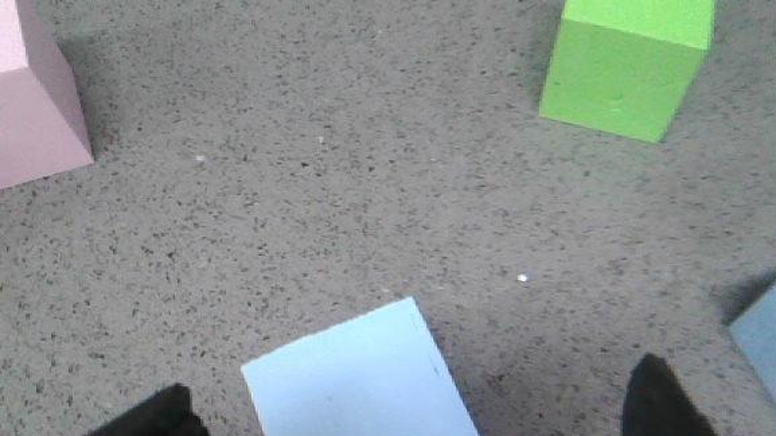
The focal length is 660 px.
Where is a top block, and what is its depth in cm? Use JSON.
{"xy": [628, 57], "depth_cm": 28.3}
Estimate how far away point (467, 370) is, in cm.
27.2
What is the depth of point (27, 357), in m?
0.269
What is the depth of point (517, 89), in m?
0.337
